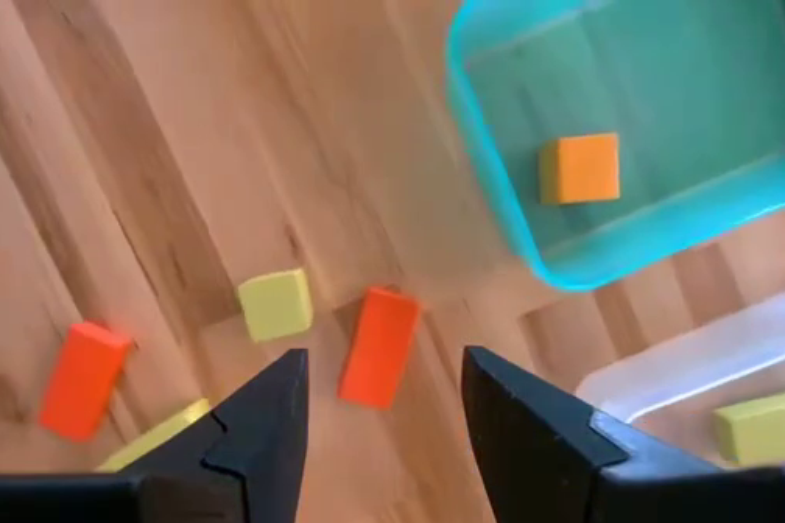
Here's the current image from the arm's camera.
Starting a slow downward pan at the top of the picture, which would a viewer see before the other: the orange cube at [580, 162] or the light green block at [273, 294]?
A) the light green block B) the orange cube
B)
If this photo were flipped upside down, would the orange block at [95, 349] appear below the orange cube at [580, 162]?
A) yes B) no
B)
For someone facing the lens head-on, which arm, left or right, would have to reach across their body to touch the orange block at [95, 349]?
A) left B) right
A)
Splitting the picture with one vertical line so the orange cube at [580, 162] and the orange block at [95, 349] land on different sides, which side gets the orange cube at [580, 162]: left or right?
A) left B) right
B)
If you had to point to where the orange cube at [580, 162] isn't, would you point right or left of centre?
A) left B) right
A)
